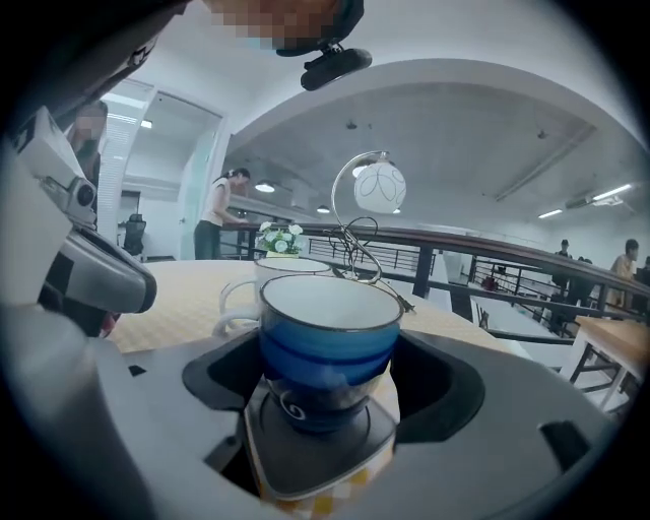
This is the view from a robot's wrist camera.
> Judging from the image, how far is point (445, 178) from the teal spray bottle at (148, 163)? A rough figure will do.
There isn't a teal spray bottle in this view.
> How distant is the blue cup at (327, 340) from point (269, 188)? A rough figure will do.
Close to 427 cm.
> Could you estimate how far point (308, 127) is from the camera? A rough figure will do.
I'd estimate 239 cm.
